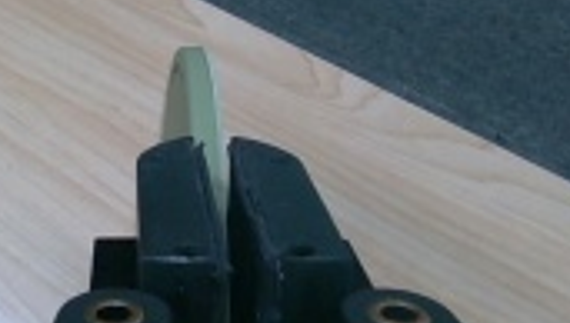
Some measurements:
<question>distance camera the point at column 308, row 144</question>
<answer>34.5 centimetres.</answer>
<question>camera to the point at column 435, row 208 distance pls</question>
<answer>33.2 centimetres.</answer>
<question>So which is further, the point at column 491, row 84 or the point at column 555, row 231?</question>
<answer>The point at column 491, row 84.</answer>
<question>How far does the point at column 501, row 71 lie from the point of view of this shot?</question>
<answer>121.8 centimetres.</answer>
